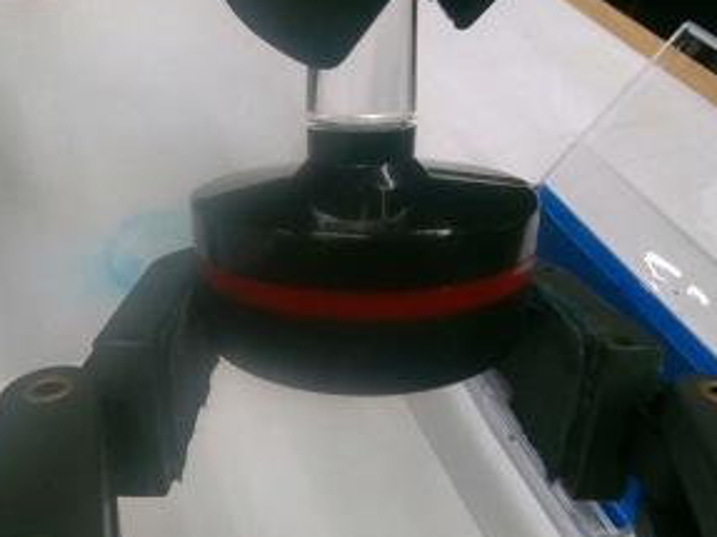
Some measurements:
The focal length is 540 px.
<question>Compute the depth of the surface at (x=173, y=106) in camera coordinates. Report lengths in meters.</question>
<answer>That's 0.271 m.</answer>
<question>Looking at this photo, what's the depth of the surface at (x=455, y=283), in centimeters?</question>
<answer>7.8 cm from the camera.</answer>
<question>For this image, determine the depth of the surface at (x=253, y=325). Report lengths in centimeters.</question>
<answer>It's roughly 8.1 cm from the lens.</answer>
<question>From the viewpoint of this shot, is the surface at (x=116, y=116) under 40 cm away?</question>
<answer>Yes.</answer>
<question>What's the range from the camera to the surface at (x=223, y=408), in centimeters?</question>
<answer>Approximately 17.2 cm.</answer>
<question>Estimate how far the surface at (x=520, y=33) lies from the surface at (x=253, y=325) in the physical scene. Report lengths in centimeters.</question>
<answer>It comes to 40.9 cm.</answer>
